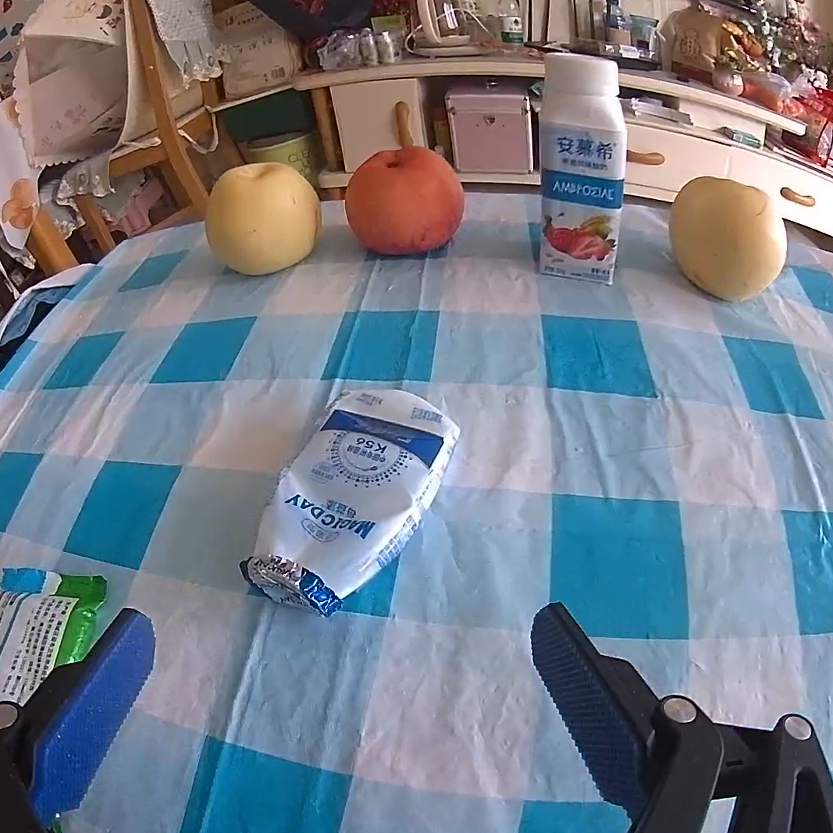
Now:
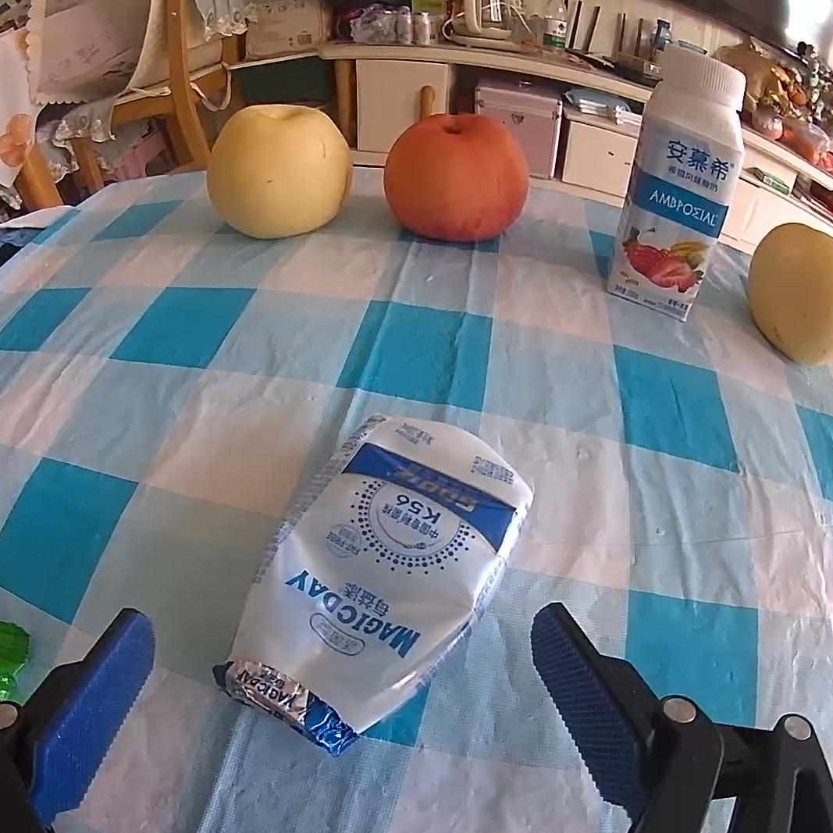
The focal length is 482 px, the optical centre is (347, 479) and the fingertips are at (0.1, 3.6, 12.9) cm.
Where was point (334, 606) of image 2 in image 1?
[318, 515]
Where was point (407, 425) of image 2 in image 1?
[364, 394]
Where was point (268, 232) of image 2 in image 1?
[261, 269]
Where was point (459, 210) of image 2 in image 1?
[406, 229]
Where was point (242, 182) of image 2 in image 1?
[233, 233]
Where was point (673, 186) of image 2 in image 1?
[569, 174]
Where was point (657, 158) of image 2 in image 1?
[551, 155]
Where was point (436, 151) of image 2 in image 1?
[381, 184]
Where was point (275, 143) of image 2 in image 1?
[254, 198]
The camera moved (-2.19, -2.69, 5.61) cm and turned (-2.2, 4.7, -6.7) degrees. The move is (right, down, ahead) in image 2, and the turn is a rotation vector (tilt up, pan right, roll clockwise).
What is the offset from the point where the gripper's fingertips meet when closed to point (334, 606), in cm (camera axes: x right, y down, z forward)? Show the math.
In image 1: (318, 515)
Lens distortion: small
Corrected for the turn = (318, 515) rotated by (2.2, -4.7, 6.7) degrees = (275, 491)
Parallax in y = 491 - 606 = -115 px
Pixels from centre = 491 - 479 = 12 px
Depth = (focal length * move down - pixels from centre * move ahead) / parallax = (482 * (-2.69) - 12 * 5.61) / (-115) = (-1296.58 - 67.32) / (-115) = -1363.9 / (-115) = 11.9 cm
Right of the camera = (x - centre x) * depth / focal length = (334 - 347) * 11.9 / 482 = -0.3 cm
Down from the camera = (y - centre y) * depth / focal length = (606 - 479) * 11.9 / 482 = 3.1 cm
From the fingertips = (right, down, depth) - fingertips = (-0.3, 3.1, 11.9) - (0.1, 3.6, 12.9) = (-0.4, -0.5, -1.0) cm
Between the fingers? yes
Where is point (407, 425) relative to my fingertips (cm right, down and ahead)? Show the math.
In image 1: (364, 394)
Lens distortion: small
Corrected for the turn = (364, 394) rotated by (2.2, -4.7, 6.7) degrees = (335, 375)
Parallax in x = 335 - 407 = -72 px
Pixels from centre = 335 - 347 = -12 px
Depth = (focal length * move right - pixels from centre * move ahead) / parallax = (482 * (-2.19) - (-12) * 5.61) / (-72) = (-1055.58 - (-67.32)) / (-72) = -988.26 / (-72) = 13.7 cm
Right of the camera = (x - centre x) * depth / focal length = (407 - 347) * 13.7 / 482 = 1.7 cm
Down from the camera = (y - centre y) * depth / focal length = (425 - 479) * 13.7 / 482 = -1.5 cm
From the fingertips = (right, down, depth) - fingertips = (1.7, -1.5, 13.7) - (0.1, 3.6, 12.9) = (1.6, -5.1, 0.8) cm
Between the fingers? no
